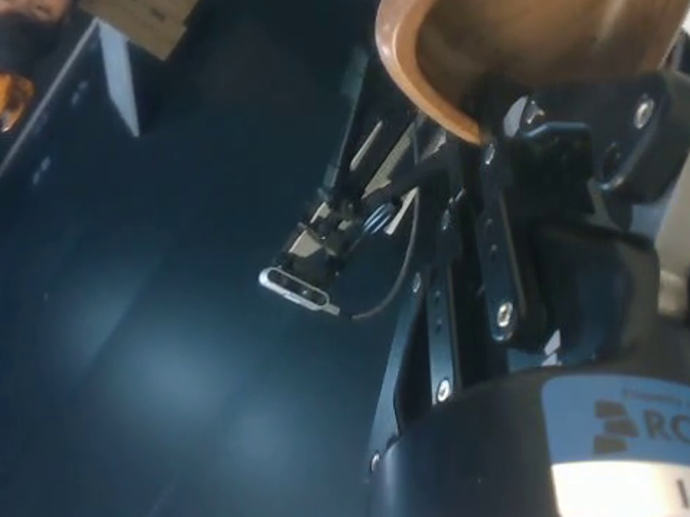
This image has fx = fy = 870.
> Find which of point 216,442 and point 205,304 lies farther from the camera.
(1) point 216,442
(2) point 205,304
(2)
> depth from camera for point 42,225
(1) 177 centimeters
(2) 370 centimeters
(2)
> Which of point 293,510 and point 23,465 is at the front, depth-wise?
(1) point 23,465
(2) point 293,510
(2)
> depth of point 353,22
(1) 63 centimeters
(2) 263 centimeters
(3) 539 centimeters
(4) 129 centimeters
(2)
> 500 centimeters: is point 190,294 farther than that from the camera?
(1) No
(2) Yes
(1)
